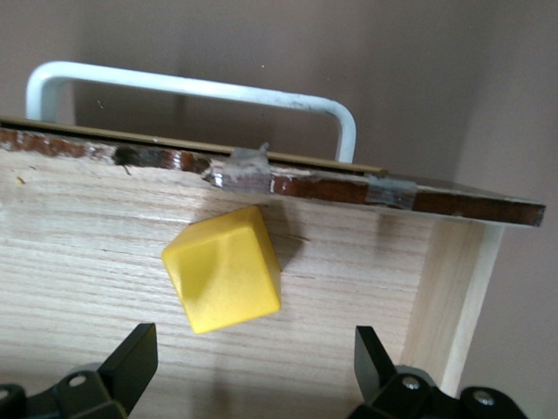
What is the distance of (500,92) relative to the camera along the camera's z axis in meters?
0.301

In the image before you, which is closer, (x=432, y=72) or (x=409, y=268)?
(x=409, y=268)

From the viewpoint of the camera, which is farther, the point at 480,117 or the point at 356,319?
the point at 480,117

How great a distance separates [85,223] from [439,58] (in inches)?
12.22

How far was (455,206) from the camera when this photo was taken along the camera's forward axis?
140mm

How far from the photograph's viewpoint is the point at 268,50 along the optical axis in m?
0.293

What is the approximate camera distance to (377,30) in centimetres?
28.8

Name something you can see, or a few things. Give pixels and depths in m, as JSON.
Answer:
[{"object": "yellow block", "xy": [225, 268], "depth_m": 0.169}]

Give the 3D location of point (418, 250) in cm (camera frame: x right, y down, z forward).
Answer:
(9.0, 2.6, 22.0)

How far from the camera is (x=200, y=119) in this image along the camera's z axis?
309 mm

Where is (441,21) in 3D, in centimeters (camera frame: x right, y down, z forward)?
(13.7, -16.2, 28.6)

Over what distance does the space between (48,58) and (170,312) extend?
0.252 m

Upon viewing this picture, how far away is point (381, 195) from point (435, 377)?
0.125 meters

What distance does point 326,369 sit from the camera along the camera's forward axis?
0.244m

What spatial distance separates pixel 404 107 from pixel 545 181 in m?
0.159

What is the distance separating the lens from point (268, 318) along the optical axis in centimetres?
23.2

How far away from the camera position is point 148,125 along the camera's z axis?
310mm

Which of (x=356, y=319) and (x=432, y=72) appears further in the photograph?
(x=432, y=72)
